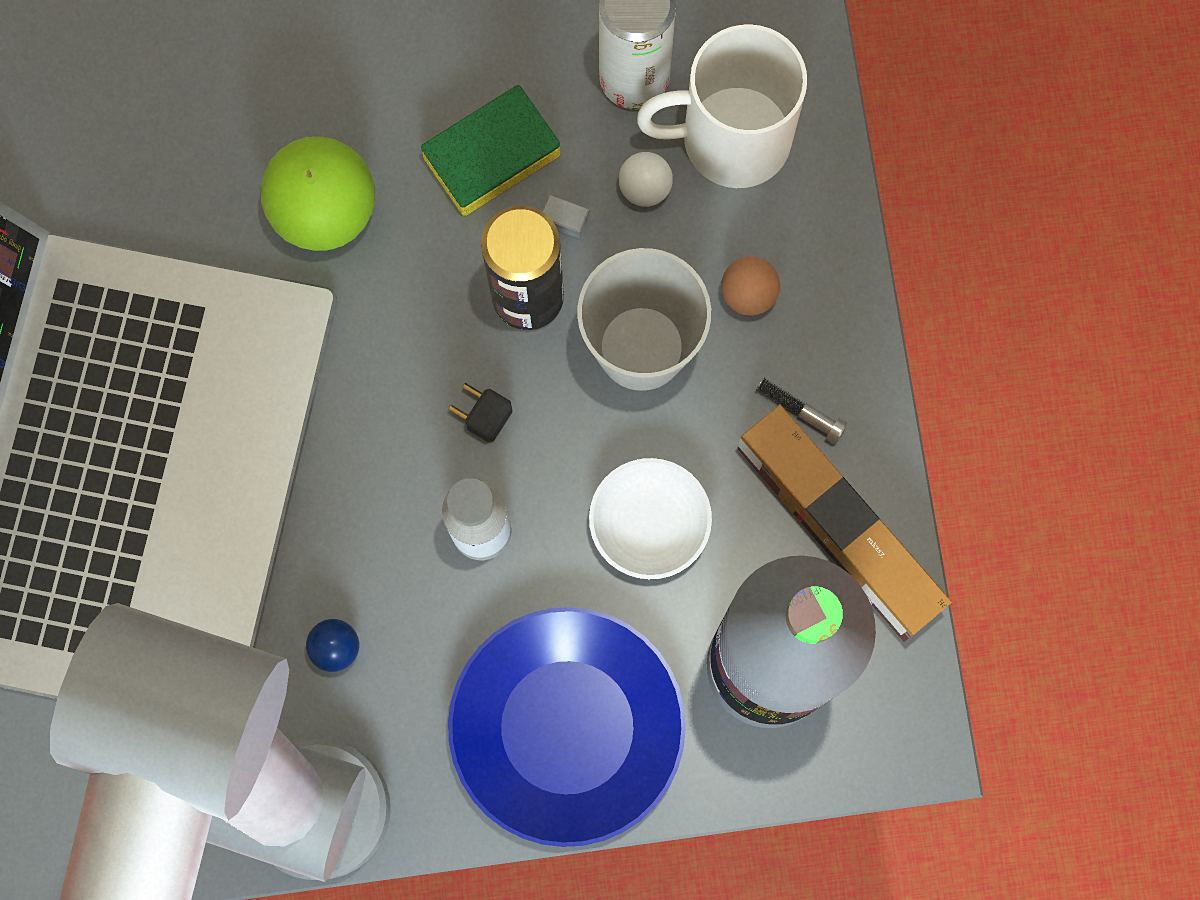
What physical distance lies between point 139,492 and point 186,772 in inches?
24.27

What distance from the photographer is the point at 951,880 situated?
201.1 cm

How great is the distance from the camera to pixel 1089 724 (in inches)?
80.43

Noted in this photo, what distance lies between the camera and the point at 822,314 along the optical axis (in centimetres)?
142.8

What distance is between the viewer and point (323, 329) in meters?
1.414

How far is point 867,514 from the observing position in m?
1.350

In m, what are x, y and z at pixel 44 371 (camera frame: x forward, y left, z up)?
(1.407, 0.402, 0.057)

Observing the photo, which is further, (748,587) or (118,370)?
(118,370)

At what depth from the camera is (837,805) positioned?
135.6cm

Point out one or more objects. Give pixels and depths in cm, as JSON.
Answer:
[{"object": "ball", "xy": [332, 645], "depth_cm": 134.3}]

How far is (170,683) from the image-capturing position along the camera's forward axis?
804mm

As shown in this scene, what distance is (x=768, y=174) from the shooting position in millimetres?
1436

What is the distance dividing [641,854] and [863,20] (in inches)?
37.81

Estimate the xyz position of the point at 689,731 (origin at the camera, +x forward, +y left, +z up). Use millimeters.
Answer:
(1367, -63, -198)

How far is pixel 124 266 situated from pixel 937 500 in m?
0.994

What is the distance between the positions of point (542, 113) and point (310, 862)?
0.596 metres

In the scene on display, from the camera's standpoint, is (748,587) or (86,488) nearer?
(748,587)

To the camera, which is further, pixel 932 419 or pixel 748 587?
pixel 932 419
